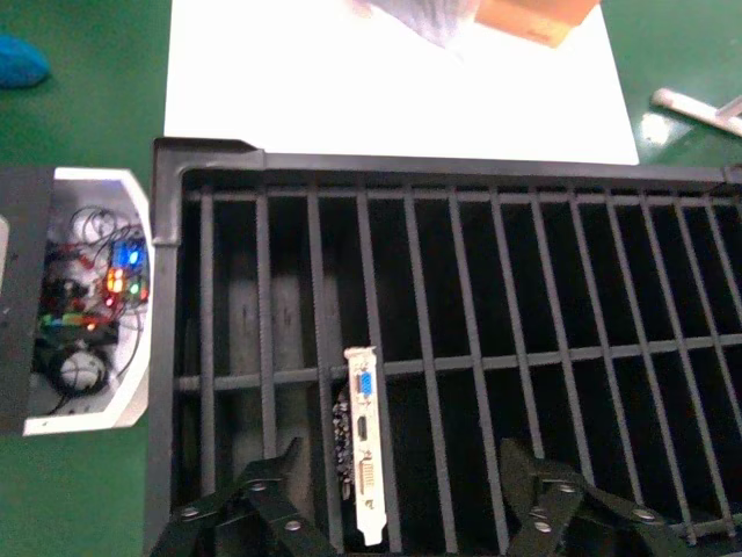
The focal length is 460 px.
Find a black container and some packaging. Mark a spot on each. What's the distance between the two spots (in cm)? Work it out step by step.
Black container: at (547, 304), depth ≈ 38.2 cm
Packaging: at (545, 22), depth ≈ 59.9 cm
Difference across the image ≈ 37.3 cm
Depth difference = 59.9 − 38.2 = 21.7 cm
Total distance = √(difference across the image² + depth difference²) = √(37.3² + 21.7²) = 43.2 cm
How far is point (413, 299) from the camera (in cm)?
36.1
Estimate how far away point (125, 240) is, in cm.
102.1
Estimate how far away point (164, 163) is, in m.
0.308
